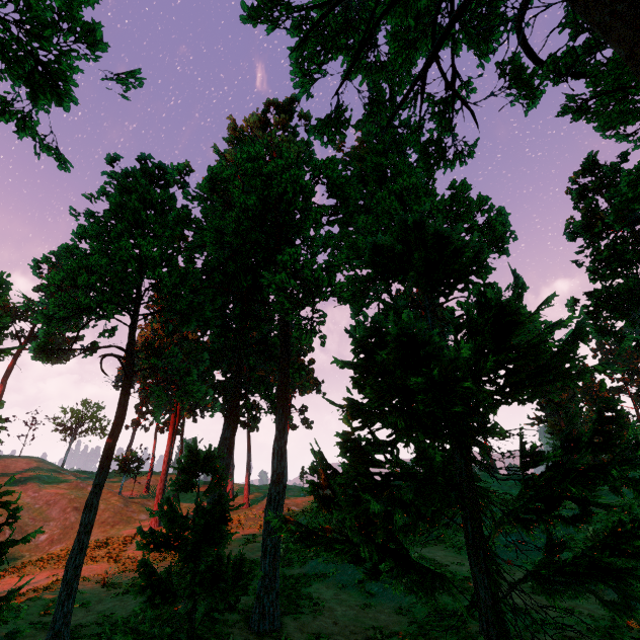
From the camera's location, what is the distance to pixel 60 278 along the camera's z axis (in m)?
13.4

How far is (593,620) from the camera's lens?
12.7m

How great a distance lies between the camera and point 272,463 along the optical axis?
1405 cm

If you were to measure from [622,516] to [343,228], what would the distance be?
48.5 feet

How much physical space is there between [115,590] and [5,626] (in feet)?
18.0

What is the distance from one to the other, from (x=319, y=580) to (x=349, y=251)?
16827 mm

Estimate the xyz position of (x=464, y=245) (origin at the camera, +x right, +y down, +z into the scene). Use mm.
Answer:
(2829, -1461, 6337)

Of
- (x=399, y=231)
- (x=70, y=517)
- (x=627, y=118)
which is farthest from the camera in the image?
(x=70, y=517)

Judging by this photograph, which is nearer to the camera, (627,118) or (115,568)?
(627,118)

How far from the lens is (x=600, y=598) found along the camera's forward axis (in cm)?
495

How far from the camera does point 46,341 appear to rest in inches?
590

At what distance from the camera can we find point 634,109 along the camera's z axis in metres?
11.8

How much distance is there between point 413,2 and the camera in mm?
11274

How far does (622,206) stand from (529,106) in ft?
16.0

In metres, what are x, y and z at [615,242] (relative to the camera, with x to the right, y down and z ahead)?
(17.76, -4.67, 19.43)

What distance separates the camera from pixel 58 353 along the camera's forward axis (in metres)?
14.2

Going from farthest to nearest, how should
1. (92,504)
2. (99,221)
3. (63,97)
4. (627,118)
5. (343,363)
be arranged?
(99,221)
(92,504)
(627,118)
(63,97)
(343,363)

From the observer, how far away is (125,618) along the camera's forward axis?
1464cm

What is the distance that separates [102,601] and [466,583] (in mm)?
18504

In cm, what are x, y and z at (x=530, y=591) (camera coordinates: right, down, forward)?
(987, 1275, 1514)

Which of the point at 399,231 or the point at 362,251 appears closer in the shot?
the point at 399,231

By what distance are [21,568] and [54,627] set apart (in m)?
17.3

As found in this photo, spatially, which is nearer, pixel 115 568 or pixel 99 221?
pixel 99 221
